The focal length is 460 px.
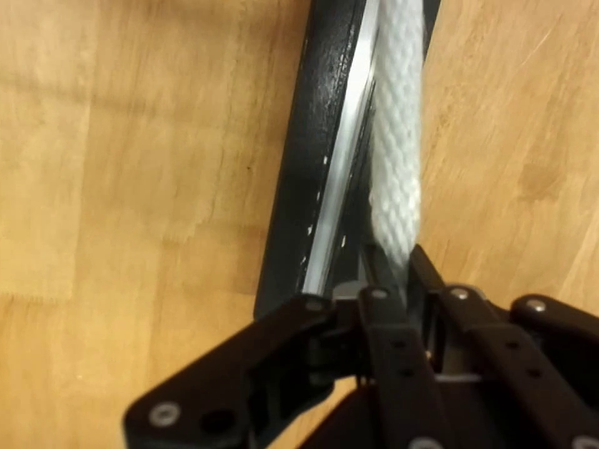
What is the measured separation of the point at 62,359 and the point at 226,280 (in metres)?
0.138

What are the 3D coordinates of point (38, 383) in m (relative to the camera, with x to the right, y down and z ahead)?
(-0.199, 0.122, 0.355)

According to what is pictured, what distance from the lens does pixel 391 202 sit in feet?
0.535

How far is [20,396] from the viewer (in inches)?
14.04

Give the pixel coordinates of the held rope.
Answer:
[398,125]

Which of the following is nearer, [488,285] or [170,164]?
[170,164]

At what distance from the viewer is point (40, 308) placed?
33.5cm

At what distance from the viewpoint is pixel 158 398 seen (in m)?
0.088

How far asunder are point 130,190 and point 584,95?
0.331 metres

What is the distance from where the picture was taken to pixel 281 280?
0.940 feet

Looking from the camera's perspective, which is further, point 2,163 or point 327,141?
point 2,163

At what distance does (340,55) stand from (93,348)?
0.906 ft

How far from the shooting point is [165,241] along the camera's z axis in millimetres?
329

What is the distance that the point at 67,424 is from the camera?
0.370 metres

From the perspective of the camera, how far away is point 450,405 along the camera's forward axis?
8.6cm

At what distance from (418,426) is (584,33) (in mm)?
344

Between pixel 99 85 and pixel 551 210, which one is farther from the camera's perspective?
pixel 551 210

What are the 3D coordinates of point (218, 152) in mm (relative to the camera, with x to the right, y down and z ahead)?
(-55, -49, 312)
